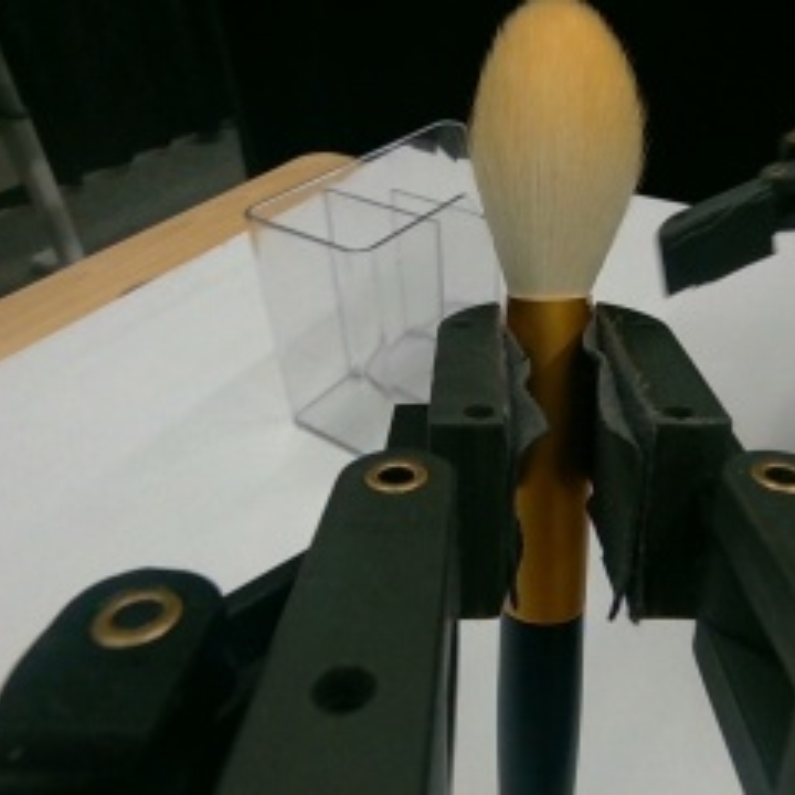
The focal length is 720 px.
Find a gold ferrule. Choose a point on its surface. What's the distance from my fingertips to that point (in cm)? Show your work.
Where the fingertips would meet: at (528, 366), depth ≈ 10.8 cm
Gold ferrule: at (548, 322), depth ≈ 10.2 cm
Ahead = object depth − fingertip depth = 10.2 − 10.8 = -0.6 cm
Right of the fingertips ≈ 0.3 cm
Down from the fingertips ≈ -0.6 cm
Straight-line distance = √(ahead² + right² + down²) = √((-0.6)² + 0.3² + (-0.6)²) = 0.9 cm
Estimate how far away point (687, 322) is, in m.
0.40
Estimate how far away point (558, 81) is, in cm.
9.4
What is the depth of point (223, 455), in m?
0.31
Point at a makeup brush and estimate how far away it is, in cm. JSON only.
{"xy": [558, 107], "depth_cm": 9.4}
